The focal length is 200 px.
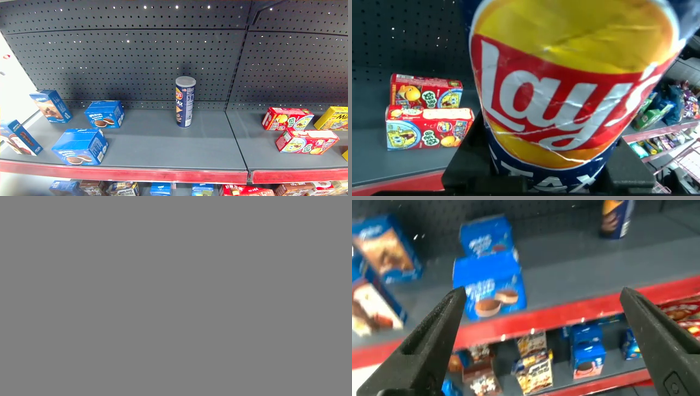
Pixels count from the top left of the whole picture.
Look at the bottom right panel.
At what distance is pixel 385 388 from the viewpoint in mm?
63

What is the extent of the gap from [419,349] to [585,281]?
0.37 metres

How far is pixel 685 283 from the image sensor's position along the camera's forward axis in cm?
38.7

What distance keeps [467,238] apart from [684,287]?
440 mm

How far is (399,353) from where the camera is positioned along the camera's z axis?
0.08m

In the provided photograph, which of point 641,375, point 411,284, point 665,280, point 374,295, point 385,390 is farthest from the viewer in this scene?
point 641,375

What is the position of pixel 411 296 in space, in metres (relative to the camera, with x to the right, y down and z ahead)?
(-0.251, -0.002, 0.442)

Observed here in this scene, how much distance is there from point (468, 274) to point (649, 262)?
0.38m

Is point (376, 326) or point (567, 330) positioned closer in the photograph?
point (376, 326)

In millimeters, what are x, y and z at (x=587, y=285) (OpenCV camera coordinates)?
(120, -24, 398)

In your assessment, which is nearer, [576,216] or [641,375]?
[576,216]

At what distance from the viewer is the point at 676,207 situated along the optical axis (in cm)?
60.7

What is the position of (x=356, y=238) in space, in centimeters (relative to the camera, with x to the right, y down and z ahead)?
(-33.9, -11.9, 40.7)

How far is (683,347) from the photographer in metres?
0.08

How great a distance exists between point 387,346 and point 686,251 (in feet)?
2.11

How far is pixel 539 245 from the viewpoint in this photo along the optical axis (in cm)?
53.4

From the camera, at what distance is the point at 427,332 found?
8.8 cm

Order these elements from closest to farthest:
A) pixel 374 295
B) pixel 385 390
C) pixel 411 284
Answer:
pixel 385 390
pixel 374 295
pixel 411 284

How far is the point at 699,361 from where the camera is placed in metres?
0.07

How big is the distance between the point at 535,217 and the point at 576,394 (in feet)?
1.87

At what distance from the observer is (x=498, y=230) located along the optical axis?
1.384ft

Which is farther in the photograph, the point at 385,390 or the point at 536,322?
the point at 536,322

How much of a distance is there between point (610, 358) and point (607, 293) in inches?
17.00
